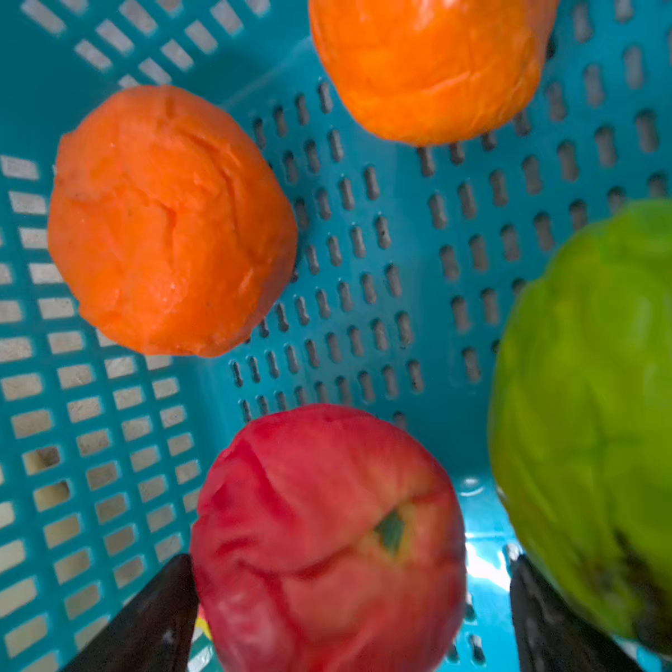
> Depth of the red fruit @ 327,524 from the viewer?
roughly 3.0 inches
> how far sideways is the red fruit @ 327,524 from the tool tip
left 0.2 inches
